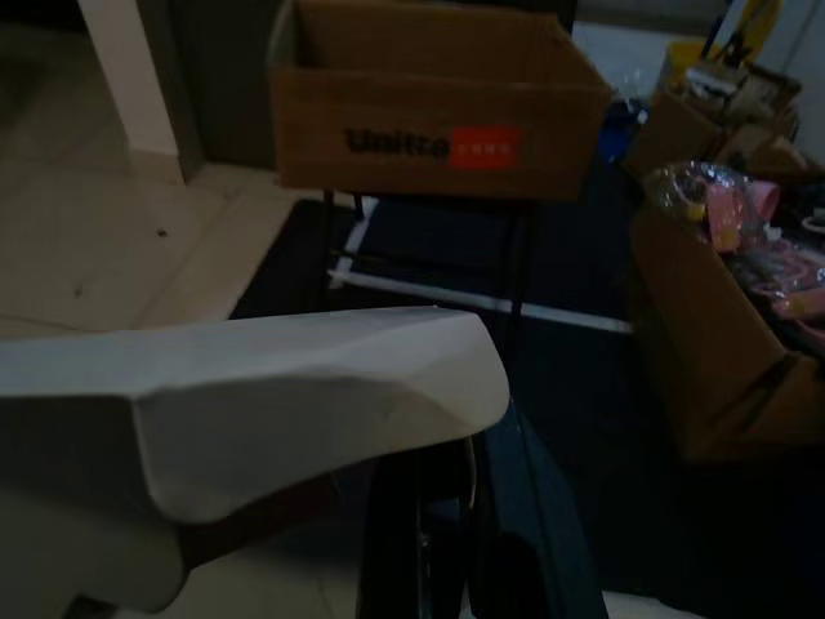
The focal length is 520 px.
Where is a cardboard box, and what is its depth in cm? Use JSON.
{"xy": [743, 396], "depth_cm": 79.7}
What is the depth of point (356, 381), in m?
0.069
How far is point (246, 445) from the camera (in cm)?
6.5
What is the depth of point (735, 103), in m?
1.321
